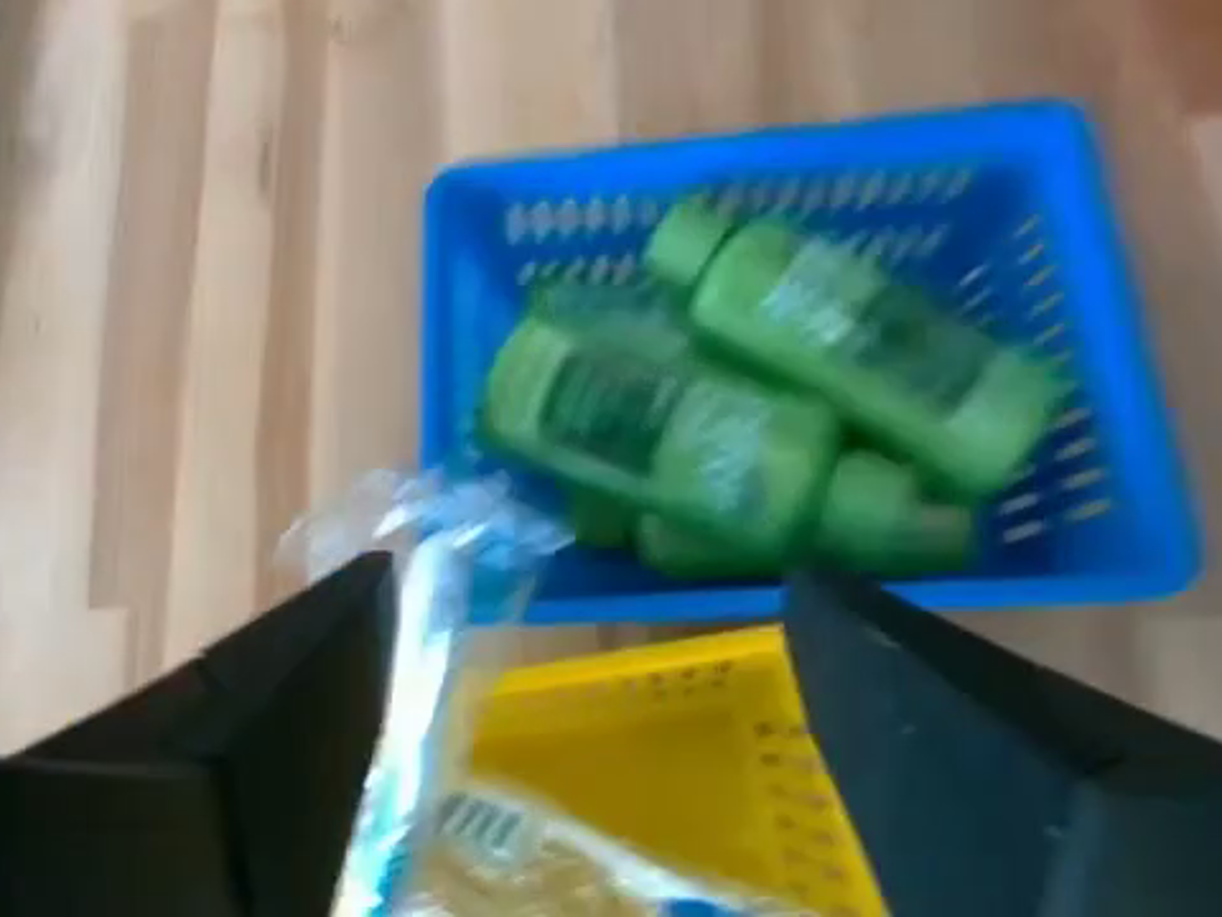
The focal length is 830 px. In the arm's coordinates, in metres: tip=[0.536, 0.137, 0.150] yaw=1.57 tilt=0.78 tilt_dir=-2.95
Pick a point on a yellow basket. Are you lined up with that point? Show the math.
Yellow basket: pixel (655, 780)
Going straight down, the gripper lands at: (628, 679)
Offset right in the image ≈ 0.002 m
Offset up in the image ≈ -0.016 m
Image right, in the arm's axes = (cos(yaw), sin(yaw)) = (cos(1.57), sin(1.57)) = (0.001, 1.000)
Image up, in the arm's axes = (-sin(yaw), cos(yaw)) = (-1.000, 0.001)
Move = offset right × image right + offset up × image up = 0.002 × (0.001, 1.000) + (-0.016) × (-1.000, 0.001) = (0.016, 0.002) m
Goal = tip + move = (0.536, 0.137) + (0.016, 0.002) = (0.552, 0.139) m
Distance to move = √(0.016² + 0.002²) = 0.016 m
Lined up (within 0.02 m)? 0.016 < 0.02, so yes
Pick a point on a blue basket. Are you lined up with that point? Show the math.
Blue basket: pixel (1126, 485)
Going straight down, the gripper lands at: (628, 679)
Offset right in the image ≈ 0.100 m
Offset up in the image ≈ 0.035 m
Image right, in the arm's axes = (cos(yaw), sin(yaw)) = (cos(1.57), sin(1.57)) = (0.001, 1.000)
Image up, in the arm's axes = (-sin(yaw), cos(yaw)) = (-1.000, 0.001)
Move = offset right × image right + offset up × image up = 0.100 × (0.001, 1.000) + 0.035 × (-1.000, 0.001) = (-0.035, 0.100) m
Goal = tip + move = (0.536, 0.137) + (-0.035, 0.100) = (0.501, 0.237) m
Distance to move = √((-0.035)² + 0.100²) = 0.106 m
Lined up (within 0.02 m)? 0.106 ≥ 0.02, so no
